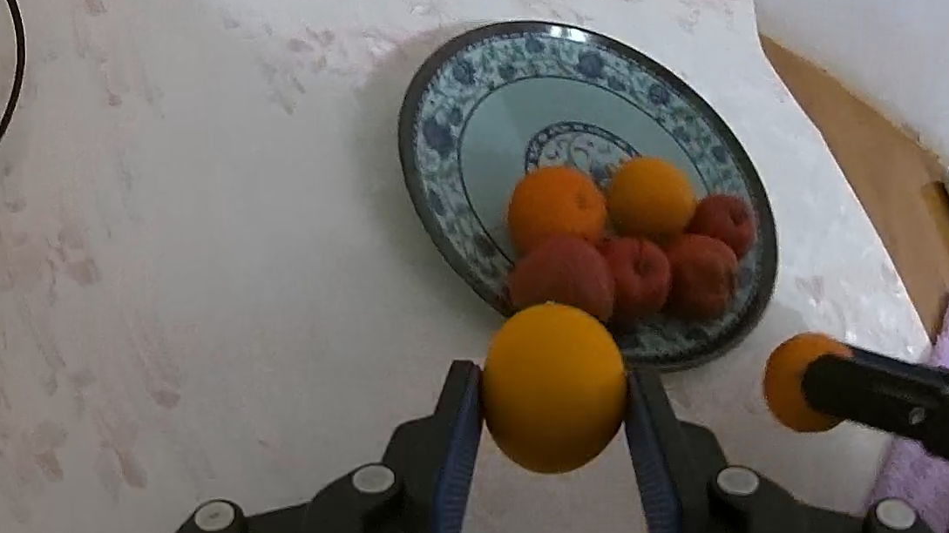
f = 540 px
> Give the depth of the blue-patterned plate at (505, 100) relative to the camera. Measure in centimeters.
24
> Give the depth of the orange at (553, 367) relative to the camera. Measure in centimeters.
11
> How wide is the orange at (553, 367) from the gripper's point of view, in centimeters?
3
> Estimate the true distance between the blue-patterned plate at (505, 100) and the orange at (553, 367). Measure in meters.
0.15
